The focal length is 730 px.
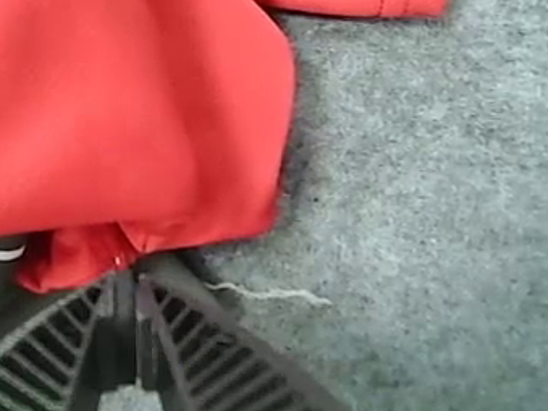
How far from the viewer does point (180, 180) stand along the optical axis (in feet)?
0.46

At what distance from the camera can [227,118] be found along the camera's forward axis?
0.588 feet

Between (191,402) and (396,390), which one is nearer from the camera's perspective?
(191,402)

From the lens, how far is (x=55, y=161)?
12.3 centimetres

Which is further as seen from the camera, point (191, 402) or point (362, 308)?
point (362, 308)

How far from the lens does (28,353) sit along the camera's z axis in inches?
4.09

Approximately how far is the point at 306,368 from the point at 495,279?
2.15 inches

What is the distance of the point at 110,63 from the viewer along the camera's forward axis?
136mm

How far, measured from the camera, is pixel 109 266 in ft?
0.54

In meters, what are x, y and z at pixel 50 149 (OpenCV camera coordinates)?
(-0.039, -0.010, 0.123)

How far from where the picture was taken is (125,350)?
0.12 metres

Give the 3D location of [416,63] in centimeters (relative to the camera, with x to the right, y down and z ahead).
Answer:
(4.3, -4.3, 22.7)

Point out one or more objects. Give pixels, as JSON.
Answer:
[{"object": "loose white thread", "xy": [269, 293]}]

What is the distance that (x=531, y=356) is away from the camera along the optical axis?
19.2 cm

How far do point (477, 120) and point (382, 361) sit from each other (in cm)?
7.7

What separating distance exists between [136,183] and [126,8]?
0.126ft

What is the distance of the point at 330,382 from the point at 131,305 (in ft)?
0.27
